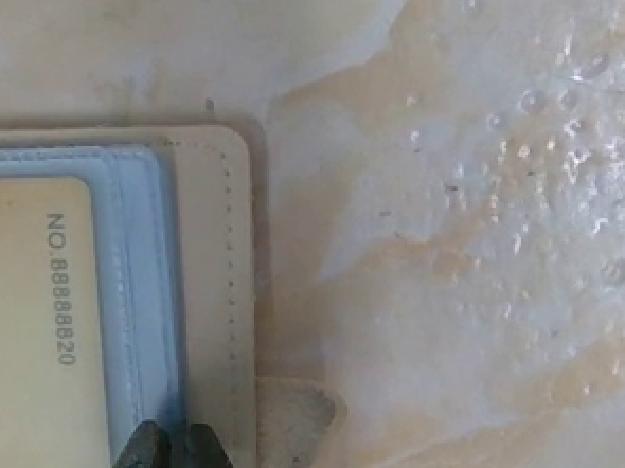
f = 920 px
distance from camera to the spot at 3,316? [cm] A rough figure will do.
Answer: 14 centimeters
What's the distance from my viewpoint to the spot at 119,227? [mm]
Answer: 139 millimeters
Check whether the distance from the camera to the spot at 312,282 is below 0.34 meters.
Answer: yes
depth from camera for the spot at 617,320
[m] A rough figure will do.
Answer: 0.14 meters
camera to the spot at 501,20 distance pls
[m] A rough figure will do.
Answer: 0.14 meters
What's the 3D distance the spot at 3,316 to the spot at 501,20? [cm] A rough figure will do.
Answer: 9 centimeters
